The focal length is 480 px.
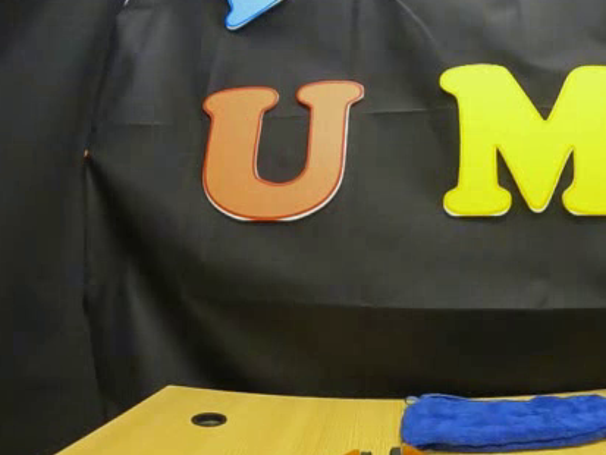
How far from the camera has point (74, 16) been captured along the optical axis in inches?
33.50

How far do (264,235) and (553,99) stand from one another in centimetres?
56.6

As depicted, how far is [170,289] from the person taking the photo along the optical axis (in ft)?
2.78

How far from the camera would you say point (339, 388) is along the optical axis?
743 mm

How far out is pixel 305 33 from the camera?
86.9 centimetres

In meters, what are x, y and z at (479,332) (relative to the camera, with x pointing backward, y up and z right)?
(-0.674, -0.185, 0.271)

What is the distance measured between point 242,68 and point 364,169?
365 mm

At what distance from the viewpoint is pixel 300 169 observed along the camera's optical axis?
0.81m

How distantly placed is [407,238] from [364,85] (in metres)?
0.33

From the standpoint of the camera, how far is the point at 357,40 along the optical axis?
32.59 inches

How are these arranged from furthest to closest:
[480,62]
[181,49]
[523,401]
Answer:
[181,49] → [480,62] → [523,401]

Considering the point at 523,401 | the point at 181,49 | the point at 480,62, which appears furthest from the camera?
the point at 181,49

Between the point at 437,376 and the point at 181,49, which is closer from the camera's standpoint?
the point at 437,376

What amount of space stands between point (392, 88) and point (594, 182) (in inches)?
15.47

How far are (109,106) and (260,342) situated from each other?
639 mm

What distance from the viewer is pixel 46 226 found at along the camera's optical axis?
0.80m

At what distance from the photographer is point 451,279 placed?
0.70 metres

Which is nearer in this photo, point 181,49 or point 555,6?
point 555,6

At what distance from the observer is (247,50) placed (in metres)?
0.90

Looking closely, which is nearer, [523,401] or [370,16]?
[523,401]

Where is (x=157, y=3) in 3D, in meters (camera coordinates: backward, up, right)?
(-0.971, 0.604, -0.369)

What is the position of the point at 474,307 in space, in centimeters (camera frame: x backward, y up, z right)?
(-67.8, -14.0, 26.3)

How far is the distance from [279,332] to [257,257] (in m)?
0.15
